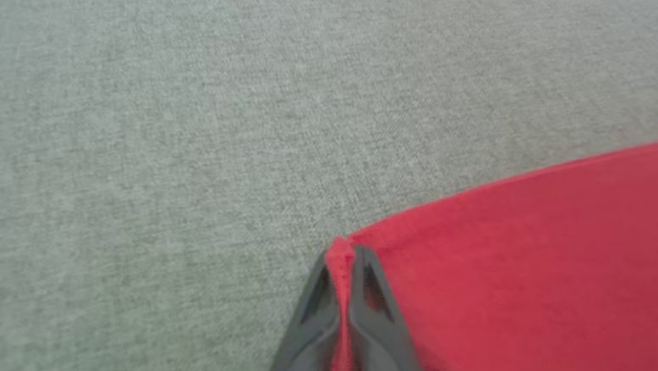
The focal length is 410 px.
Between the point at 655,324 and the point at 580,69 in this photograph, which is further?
the point at 580,69

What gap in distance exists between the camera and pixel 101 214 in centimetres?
10.1

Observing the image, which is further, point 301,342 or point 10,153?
point 10,153

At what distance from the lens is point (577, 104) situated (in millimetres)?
137

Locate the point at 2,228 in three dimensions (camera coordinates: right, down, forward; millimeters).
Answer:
(-79, 10, 97)

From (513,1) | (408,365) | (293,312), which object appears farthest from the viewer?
(513,1)

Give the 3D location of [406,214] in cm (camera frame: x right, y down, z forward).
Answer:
(2.0, 0.8, 10.7)

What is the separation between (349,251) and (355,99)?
0.180 feet

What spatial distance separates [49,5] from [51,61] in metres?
0.034

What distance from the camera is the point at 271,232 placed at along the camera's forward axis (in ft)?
0.330

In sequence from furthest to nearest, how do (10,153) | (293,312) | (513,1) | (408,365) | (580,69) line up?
(513,1), (580,69), (10,153), (293,312), (408,365)

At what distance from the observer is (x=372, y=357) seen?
0.229 ft

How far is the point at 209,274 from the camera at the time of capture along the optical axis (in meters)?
0.093

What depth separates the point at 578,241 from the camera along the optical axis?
0.343ft

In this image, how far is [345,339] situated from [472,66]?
0.108m

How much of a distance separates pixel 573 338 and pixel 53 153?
0.140 meters

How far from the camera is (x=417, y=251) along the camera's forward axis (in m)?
0.101

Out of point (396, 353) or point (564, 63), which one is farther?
point (564, 63)

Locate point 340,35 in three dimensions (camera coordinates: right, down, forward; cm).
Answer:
(0.4, -5.1, 15.0)

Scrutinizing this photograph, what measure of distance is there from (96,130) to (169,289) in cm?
5.5

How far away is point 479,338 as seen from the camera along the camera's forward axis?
8.8cm

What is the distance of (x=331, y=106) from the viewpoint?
12.8cm

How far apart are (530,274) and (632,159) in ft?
0.192
